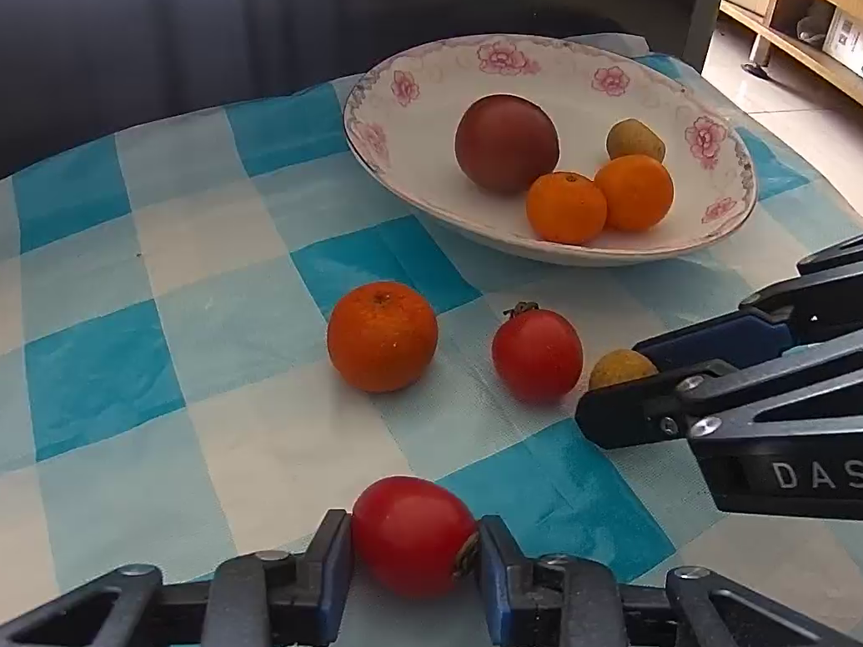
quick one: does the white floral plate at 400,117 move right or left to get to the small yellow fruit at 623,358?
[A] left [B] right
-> B
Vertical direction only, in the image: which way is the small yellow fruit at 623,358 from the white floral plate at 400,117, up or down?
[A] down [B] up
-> A
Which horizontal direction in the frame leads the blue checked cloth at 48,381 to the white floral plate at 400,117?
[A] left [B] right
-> B
